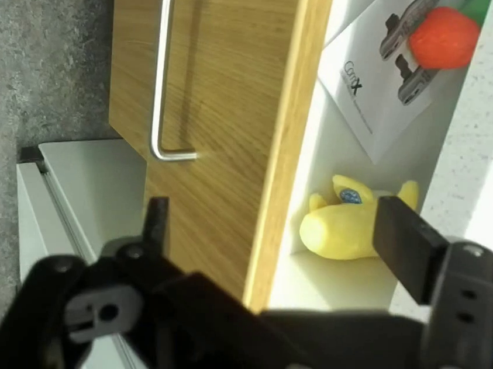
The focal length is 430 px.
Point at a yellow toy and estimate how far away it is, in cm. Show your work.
Position in the image: (338, 223)
Opposite edges: (335, 259), (351, 179)
Apparent size = sqrt((351 - 335)**2 + (259 - 179)**2) = 82 px
Physical size ~ 7.3 cm
Depth = focal length * physical size / apparent size = 430 * 7.3 / 82 = 38.3 cm
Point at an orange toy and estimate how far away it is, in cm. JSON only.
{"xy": [445, 37], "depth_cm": 36.6}
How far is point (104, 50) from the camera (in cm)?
98.2
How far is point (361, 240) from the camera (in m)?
0.368
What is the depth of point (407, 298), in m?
0.275
